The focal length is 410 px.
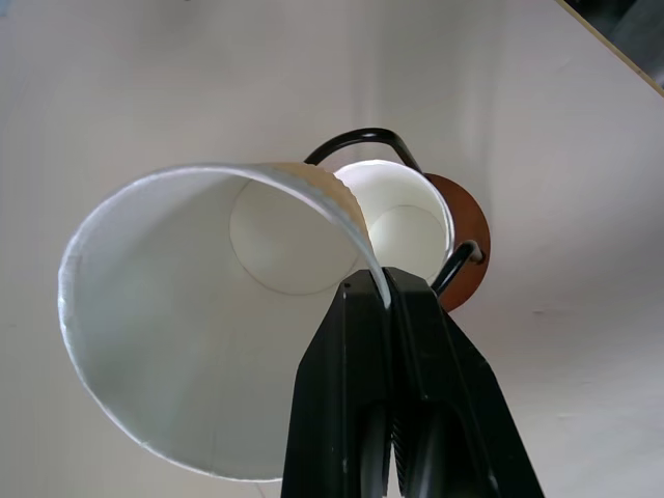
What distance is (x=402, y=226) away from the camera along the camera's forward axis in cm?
27.4

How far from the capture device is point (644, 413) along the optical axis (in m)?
0.248

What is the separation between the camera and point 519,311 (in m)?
0.273

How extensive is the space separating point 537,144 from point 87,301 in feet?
0.908

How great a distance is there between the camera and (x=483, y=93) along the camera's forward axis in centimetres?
28.4

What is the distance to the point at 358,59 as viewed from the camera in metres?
0.316

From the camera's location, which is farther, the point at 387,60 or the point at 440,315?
the point at 387,60

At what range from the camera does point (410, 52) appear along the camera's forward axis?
30.3cm

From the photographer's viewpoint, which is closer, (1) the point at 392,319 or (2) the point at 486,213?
(1) the point at 392,319

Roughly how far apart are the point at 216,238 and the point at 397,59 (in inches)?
8.97

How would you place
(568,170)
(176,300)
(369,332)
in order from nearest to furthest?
(369,332)
(176,300)
(568,170)

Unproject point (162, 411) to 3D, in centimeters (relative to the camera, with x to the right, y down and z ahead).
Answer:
(-4.0, 3.8, 9.7)

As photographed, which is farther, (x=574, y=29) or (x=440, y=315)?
(x=574, y=29)

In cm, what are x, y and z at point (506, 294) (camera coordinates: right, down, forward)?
(11.8, 2.9, 27.6)

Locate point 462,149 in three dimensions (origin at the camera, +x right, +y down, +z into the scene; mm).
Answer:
(92, -71, 288)

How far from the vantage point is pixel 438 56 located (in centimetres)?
29.6

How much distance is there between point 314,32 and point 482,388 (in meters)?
0.337

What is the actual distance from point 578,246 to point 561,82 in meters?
0.109

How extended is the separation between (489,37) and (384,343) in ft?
0.951

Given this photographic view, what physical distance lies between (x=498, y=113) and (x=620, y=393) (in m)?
0.198

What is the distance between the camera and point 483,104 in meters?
0.283

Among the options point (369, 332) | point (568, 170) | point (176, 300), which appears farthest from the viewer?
point (568, 170)

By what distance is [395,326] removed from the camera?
0.072 m
